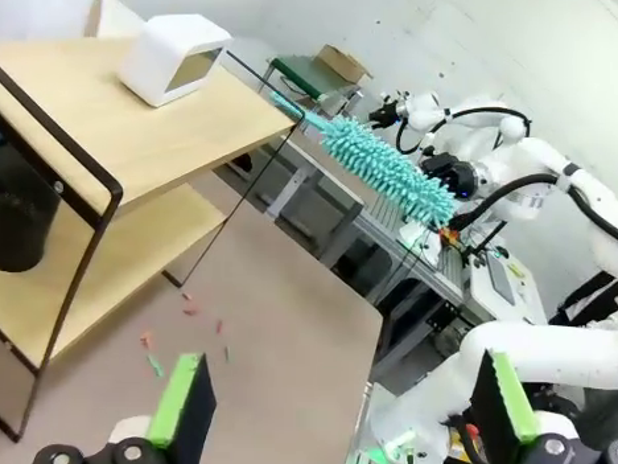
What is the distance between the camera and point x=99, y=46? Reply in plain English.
I'd say 425 mm.
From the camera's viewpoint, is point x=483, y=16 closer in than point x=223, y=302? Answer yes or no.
no
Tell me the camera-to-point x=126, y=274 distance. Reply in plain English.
It's about 498 mm away.
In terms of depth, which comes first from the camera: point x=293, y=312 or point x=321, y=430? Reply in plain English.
Point x=321, y=430 sits closer.
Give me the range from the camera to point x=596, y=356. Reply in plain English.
Point x=596, y=356 sits about 753 mm away.
